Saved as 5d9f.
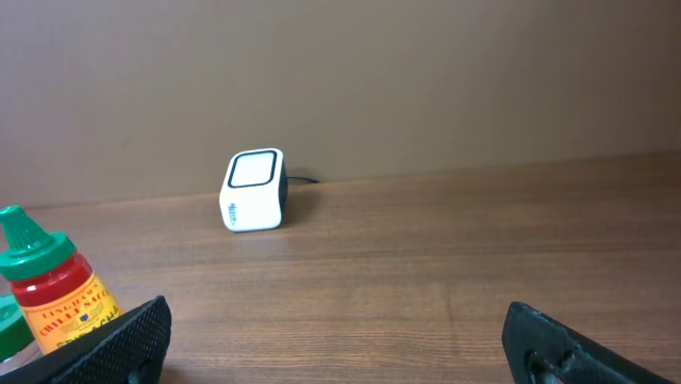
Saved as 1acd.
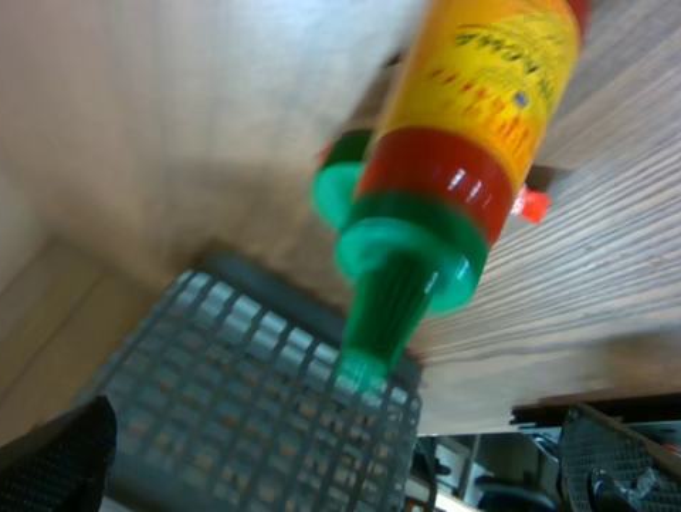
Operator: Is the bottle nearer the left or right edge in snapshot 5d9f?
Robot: left
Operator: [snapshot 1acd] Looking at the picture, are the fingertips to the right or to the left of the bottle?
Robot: left
